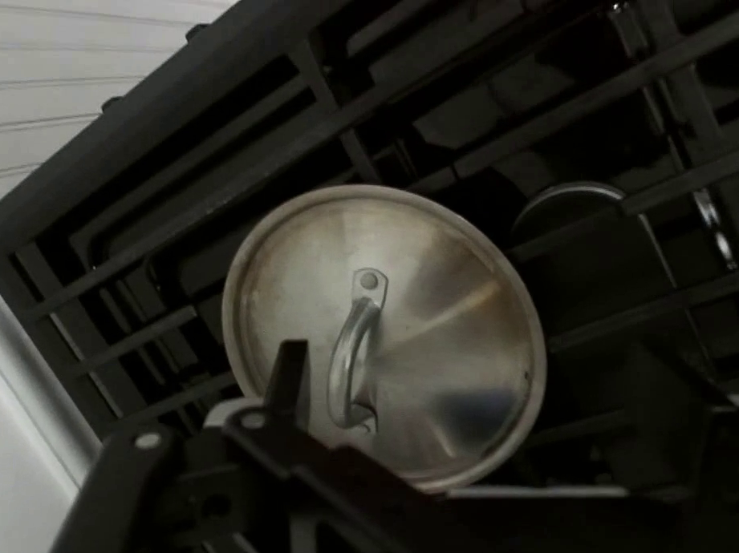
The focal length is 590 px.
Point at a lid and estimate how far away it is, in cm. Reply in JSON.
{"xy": [367, 275], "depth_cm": 30.8}
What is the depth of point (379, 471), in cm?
9.3
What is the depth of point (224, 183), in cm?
35.5
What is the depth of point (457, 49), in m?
0.257
